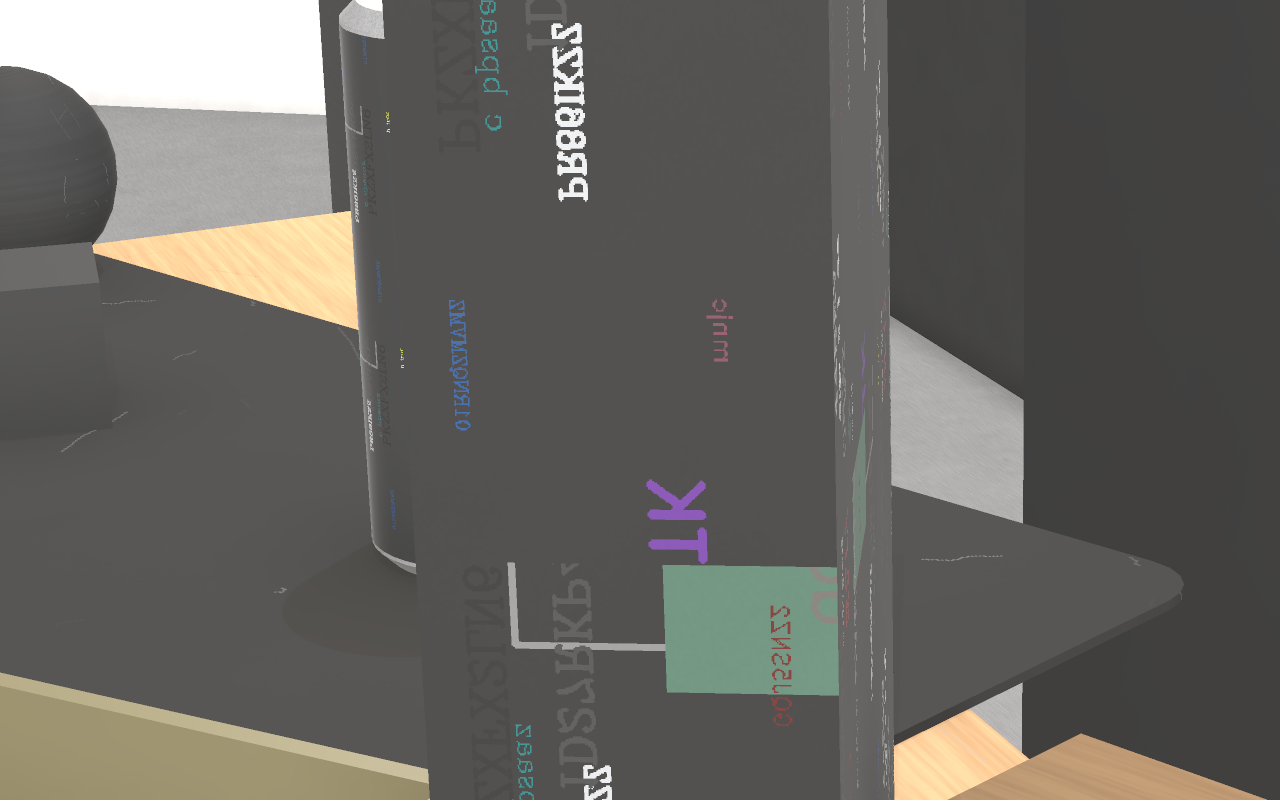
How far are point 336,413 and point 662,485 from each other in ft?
1.445

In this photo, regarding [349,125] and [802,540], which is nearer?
[802,540]

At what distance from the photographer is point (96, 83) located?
4.360 meters

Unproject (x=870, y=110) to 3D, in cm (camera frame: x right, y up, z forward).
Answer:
(3.7, 4.6, 51.7)

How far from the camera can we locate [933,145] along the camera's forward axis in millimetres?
3193

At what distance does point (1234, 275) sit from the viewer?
3.444 ft

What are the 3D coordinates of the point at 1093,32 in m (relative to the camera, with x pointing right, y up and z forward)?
(0.155, 0.126, 1.116)

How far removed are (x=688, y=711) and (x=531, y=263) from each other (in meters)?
0.068

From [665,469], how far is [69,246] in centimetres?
47.9

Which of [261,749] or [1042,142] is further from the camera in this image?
[1042,142]

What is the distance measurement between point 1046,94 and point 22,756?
0.645 meters

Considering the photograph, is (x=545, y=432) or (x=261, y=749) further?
(x=261, y=749)

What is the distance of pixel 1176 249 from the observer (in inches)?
42.65

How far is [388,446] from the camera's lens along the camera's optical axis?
0.752m

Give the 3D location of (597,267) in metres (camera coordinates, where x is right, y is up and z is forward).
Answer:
(-0.006, 0.018, 0.435)

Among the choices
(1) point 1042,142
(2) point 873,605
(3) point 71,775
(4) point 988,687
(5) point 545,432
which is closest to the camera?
(5) point 545,432

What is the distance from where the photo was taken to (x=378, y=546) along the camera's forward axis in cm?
76.7

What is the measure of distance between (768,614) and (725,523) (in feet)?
0.047

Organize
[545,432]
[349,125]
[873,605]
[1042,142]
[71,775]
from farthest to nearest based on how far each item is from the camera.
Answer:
[1042,142]
[349,125]
[71,775]
[873,605]
[545,432]

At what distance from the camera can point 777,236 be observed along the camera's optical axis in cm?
43.1

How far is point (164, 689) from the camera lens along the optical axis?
0.705 m

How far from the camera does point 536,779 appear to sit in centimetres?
46.1
